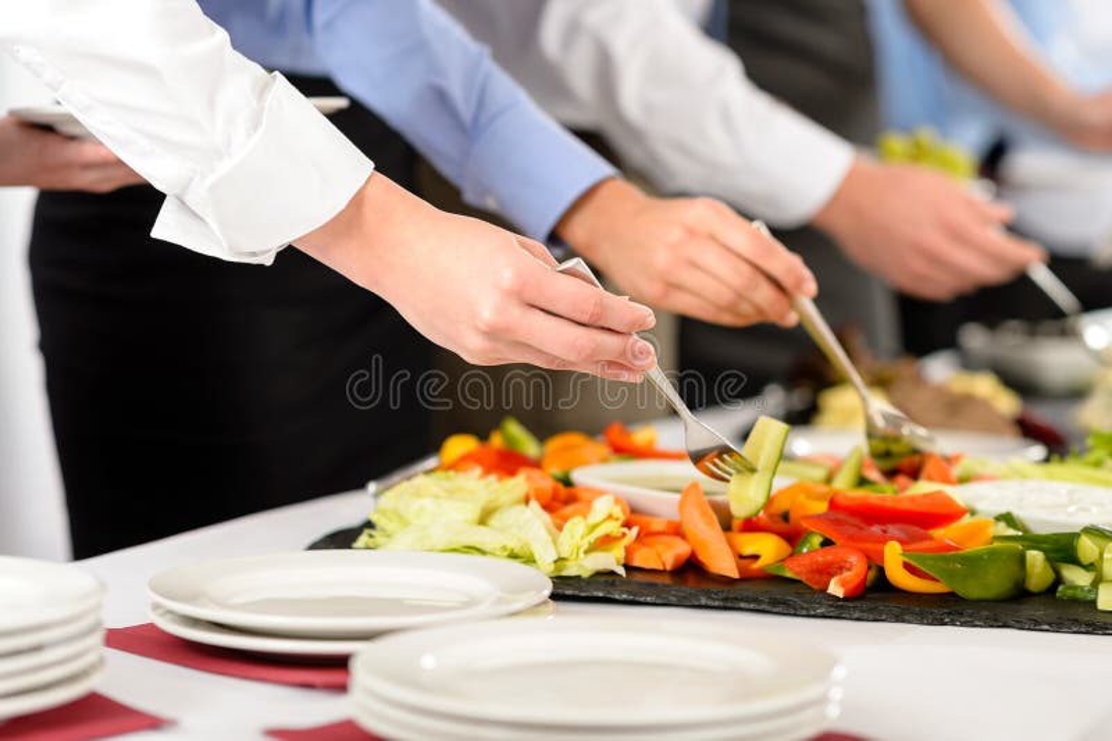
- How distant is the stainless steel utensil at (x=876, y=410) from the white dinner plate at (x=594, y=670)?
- approximately 0.65 metres
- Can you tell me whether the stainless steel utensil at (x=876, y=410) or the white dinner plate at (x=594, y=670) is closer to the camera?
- the white dinner plate
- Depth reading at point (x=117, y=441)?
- approximately 1.94 metres
